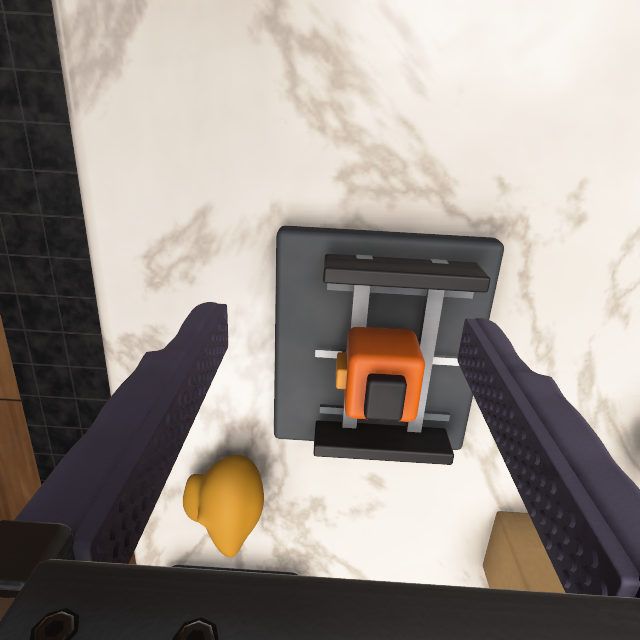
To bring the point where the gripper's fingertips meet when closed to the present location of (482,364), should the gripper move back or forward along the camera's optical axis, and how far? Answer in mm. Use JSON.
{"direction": "back", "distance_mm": 27}

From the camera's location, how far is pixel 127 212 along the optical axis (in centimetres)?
35.2

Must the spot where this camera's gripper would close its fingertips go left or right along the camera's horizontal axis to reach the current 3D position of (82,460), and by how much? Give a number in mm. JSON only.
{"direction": "left", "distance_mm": 53}

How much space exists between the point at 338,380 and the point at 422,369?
5.7 cm

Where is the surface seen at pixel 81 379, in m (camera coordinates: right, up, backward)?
(-0.767, -0.191, -1.544)

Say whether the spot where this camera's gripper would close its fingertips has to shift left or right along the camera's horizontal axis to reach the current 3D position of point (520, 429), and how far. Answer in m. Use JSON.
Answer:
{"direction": "right", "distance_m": 0.038}

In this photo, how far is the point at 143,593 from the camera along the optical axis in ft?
0.183

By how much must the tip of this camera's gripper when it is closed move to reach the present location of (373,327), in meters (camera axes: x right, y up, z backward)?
(0.031, -0.001, -0.182)

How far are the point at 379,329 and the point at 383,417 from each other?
0.219 ft

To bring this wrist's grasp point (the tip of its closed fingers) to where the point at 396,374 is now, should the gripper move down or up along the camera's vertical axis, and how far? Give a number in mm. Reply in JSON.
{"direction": "down", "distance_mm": 31}

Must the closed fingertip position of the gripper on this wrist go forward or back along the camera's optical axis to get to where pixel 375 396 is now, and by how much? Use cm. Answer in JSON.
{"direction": "forward", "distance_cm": 13.6}

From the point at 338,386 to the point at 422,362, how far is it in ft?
0.197

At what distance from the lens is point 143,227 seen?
0.356 meters

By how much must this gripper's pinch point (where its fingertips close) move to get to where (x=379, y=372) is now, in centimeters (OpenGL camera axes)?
(3.0, -3.0, -14.2)

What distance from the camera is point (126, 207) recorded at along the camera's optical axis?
0.350m

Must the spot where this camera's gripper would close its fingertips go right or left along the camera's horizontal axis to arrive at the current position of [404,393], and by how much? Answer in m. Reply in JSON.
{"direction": "right", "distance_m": 0.045}

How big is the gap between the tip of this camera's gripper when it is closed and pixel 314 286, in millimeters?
182

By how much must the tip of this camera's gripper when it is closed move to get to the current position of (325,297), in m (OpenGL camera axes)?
(-0.004, 0.021, -0.183)

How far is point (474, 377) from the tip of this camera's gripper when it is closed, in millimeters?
46

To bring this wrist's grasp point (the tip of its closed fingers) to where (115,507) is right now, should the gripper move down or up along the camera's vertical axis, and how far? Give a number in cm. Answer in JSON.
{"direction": "down", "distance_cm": 2.8}
